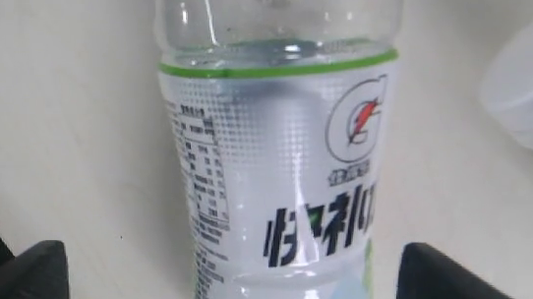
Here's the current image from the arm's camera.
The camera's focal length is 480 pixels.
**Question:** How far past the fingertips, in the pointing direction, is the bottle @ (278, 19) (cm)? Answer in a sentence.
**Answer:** The approach-axis offset between the TCP and the bottle @ (278, 19) is 8.0 cm.

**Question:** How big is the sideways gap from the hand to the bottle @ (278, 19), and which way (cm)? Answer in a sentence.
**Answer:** With respect to the gripper tips, the lateral displacement of the bottle @ (278, 19) is 1.6 cm to the right.

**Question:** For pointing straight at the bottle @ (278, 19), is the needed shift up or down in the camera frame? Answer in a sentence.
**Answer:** To aim directly at the bottle @ (278, 19), the end effector must shift, in its own camera frame, up.

